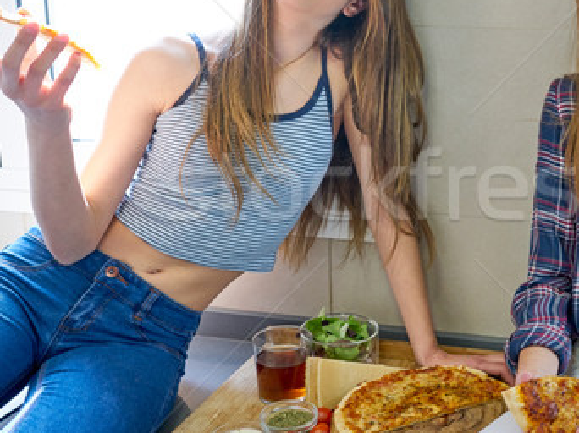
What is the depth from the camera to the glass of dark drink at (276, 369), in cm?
151.1
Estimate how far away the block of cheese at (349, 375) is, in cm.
151.1
